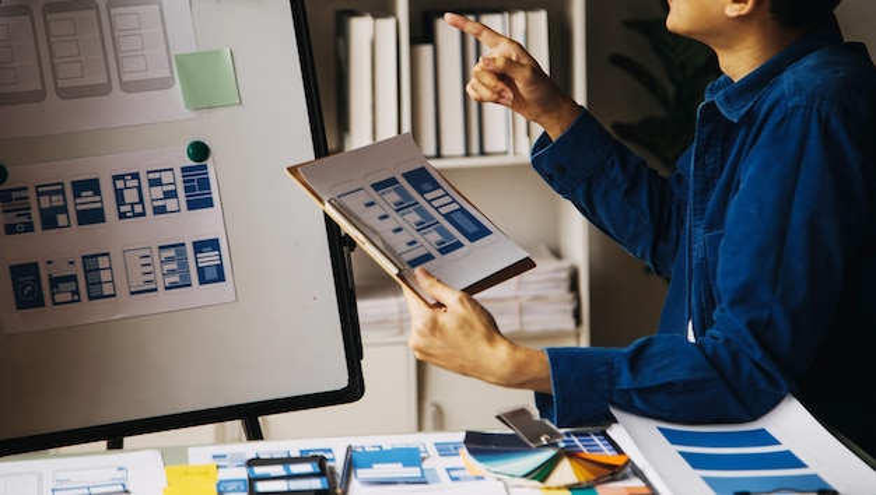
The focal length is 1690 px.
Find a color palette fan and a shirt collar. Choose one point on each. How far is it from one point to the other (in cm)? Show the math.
Color palette fan: pixel (546, 459), depth ≈ 186.7 cm
Shirt collar: pixel (768, 72), depth ≈ 194.0 cm
Difference in the image plane ≈ 50.9 cm
Depth difference = 194.0 - 186.7 = 7.3 cm
Total distance = sqrt(difference in the image plane^2 + depth difference^2) = sqrt(50.9^2 + 7.3^2) = 51.4 cm
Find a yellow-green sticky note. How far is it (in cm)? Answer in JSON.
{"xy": [207, 79], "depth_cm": 198.6}
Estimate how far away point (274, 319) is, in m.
2.047
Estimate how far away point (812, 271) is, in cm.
183.1
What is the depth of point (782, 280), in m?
1.826
